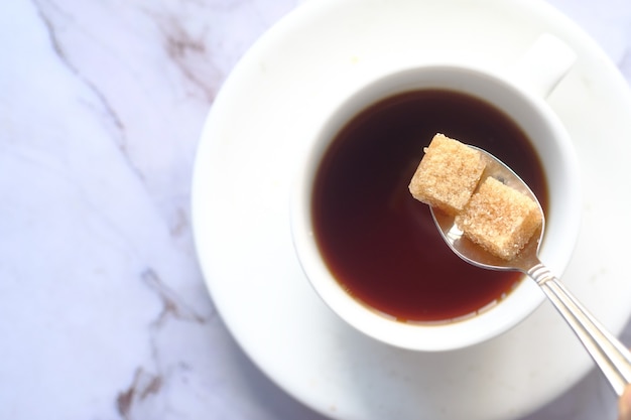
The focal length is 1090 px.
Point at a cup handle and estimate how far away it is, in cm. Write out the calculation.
Pixel: (545, 64)
Edge pixels: (528, 89), (562, 41)
Span in the image = √((562 − 528)² + (89 − 41)²) = 59 px
True span ≈ 1.7 cm
Distance from the camera = focal length × true span / span in the image = 1090 × 1.7 / 59 = 31.4 cm
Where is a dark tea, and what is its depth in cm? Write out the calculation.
Pixel: (398, 223)
Edge pixels: (386, 313), (432, 90)
Span in the image = √((432 − 386)² + (313 − 90)²) = 228 px
True span ≈ 7.2 cm
Distance from the camera = focal length × true span / span in the image = 1090 × 7.2 / 228 = 34.4 cm
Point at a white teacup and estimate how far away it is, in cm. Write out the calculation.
Pixel: (541, 135)
Edge pixels: (360, 328), (559, 41)
Span in the image = √((559 − 360)² + (328 − 41)²) = 349 px
True span ≈ 10.2 cm
Distance from the camera = focal length × true span / span in the image = 1090 × 10.2 / 349 = 31.9 cm
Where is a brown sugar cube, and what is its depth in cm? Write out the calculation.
Pixel: (499, 219)
Edge pixels: (465, 206), (534, 231)
Span in the image = √((534 − 465)² + (231 − 206)²) = 73 px
True span ≈ 2.1 cm
Distance from the camera = focal length × true span / span in the image = 1090 × 2.1 / 73 = 31.4 cm
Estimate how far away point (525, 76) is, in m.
0.317
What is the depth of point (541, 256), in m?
0.319
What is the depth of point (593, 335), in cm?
28.4
